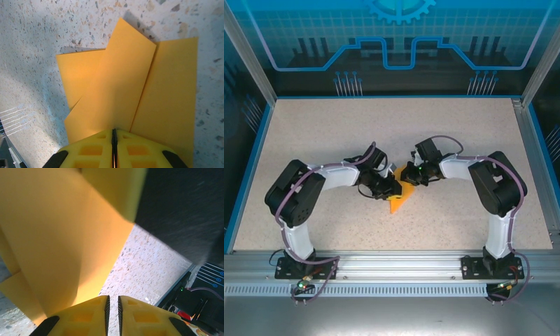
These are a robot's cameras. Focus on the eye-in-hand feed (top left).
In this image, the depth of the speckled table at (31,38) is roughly 141 millimeters.
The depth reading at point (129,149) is 70 millimeters.
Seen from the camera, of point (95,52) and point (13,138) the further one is point (13,138).
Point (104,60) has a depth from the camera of 80 millimeters.
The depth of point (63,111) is 139 millimeters.
